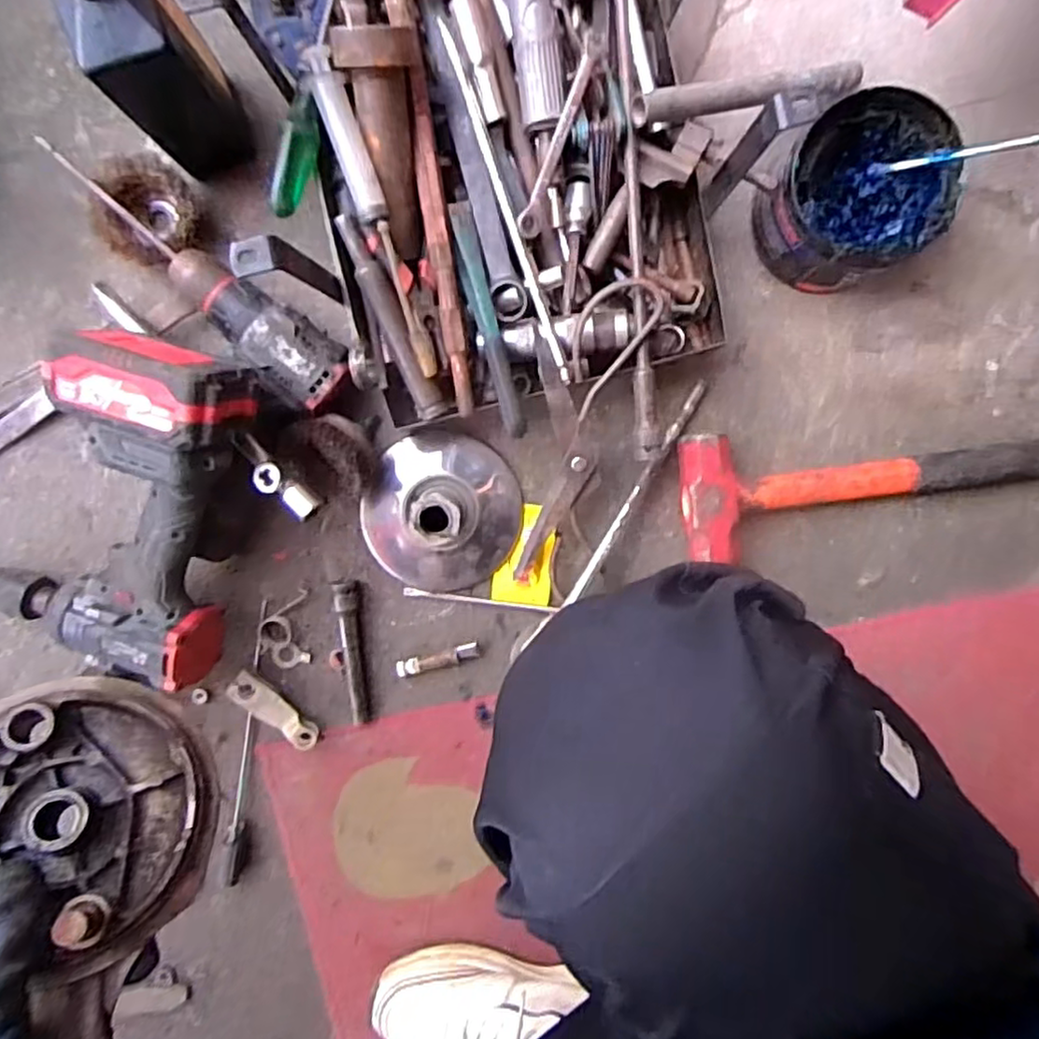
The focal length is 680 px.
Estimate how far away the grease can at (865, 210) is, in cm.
52.7
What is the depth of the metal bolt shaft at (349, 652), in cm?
57.9
